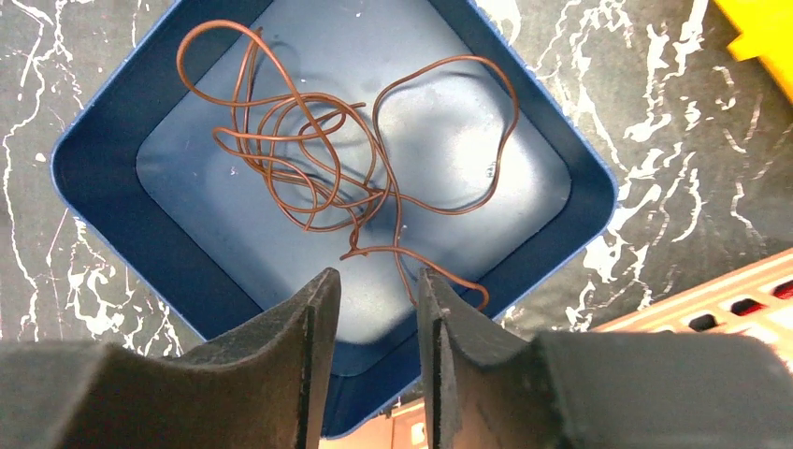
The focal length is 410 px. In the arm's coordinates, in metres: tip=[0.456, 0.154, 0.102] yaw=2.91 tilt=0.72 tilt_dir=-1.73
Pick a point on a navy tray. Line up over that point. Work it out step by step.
Navy tray: pixel (172, 198)
Going straight down, the gripper lands at: (391, 238)
Offset right in the picture ≈ -0.125 m
Offset up in the picture ≈ 0.023 m
Picture right, in the arm's axes = (cos(yaw), sin(yaw)) = (cos(2.91), sin(2.91)) = (-0.973, 0.230)
Picture up, in the arm's axes = (-sin(yaw), cos(yaw)) = (-0.230, -0.973)
Move = offset right × picture right + offset up × picture up = -0.125 × (-0.973, 0.230) + 0.023 × (-0.230, -0.973) = (0.116, -0.051) m
Target = tip + move = (0.456, 0.154) + (0.116, -0.051) = (0.572, 0.103) m
Length of the move = √(0.116² + (-0.051)²) = 0.127 m
Lined up before moving (within 0.02 m)? 0.127 ≥ 0.02, so no
